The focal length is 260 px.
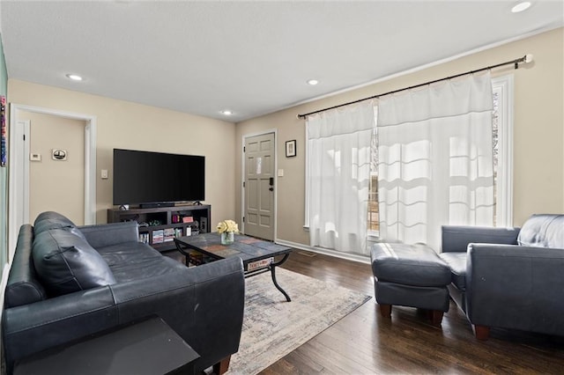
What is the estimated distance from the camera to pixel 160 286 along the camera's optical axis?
3.78 feet

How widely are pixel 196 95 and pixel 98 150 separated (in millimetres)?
1691

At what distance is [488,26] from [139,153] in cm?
443

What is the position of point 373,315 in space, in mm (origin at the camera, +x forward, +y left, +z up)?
(2078, -731, -1028)

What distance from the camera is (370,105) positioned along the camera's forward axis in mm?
3387

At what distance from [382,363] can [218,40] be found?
2.80 meters

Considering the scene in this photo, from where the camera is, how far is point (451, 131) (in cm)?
275

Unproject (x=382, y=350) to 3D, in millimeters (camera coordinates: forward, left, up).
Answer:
(1646, -635, -1038)

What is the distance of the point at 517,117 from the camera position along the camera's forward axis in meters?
2.42

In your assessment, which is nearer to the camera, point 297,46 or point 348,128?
point 297,46

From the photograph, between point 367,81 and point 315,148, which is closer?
point 367,81

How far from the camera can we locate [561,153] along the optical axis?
221 cm

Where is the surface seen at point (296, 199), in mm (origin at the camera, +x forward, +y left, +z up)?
(4336, -243, -199)

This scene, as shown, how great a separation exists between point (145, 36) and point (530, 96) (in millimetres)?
3514

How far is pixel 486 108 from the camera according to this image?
8.34 ft

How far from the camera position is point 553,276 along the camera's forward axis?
1.55 meters

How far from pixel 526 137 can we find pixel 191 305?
308 centimetres

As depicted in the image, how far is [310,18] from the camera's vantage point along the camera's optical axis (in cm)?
208

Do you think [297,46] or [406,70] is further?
[406,70]

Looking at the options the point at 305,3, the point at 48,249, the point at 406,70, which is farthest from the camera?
the point at 406,70

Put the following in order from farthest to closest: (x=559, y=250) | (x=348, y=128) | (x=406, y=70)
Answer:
(x=348, y=128), (x=406, y=70), (x=559, y=250)

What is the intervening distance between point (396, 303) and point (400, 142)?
1.89 m

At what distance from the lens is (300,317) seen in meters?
2.05
